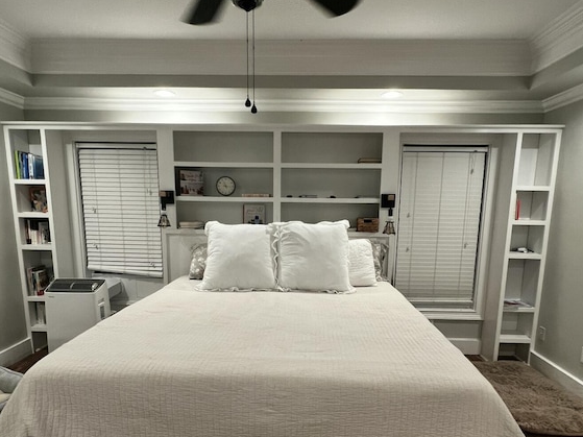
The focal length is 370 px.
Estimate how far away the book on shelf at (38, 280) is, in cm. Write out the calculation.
Opposite edges: (40, 264), (40, 296)
True span ~ 27.7 cm
Span in the image = 296 - 264 = 32 px
Distance from the camera = focal length * true span / span in the image = 370 * 27.7 / 32 = 320.3 cm
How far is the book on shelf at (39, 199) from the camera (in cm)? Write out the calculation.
Opposite edges: (37, 186), (40, 213)
True span ~ 23.4 cm
Span in the image = sqrt((40 - 37)**2 + (213 - 186)**2) = 27 px
Distance from the camera = focal length * true span / span in the image = 370 * 23.4 / 27 = 320.7 cm
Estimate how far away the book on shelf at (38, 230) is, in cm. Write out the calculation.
Opposite edges: (22, 232), (50, 232)
True span ~ 24.5 cm
Span in the image = 50 - 22 = 28 px
Distance from the camera = focal length * true span / span in the image = 370 * 24.5 / 28 = 323.8 cm
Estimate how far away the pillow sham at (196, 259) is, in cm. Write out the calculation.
Opposite edges: (200, 243), (196, 280)
True span ~ 28.6 cm
Span in the image = sqrt((200 - 196)**2 + (280 - 243)**2) = 37 px
Distance from the camera = focal length * true span / span in the image = 370 * 28.6 / 37 = 286.0 cm
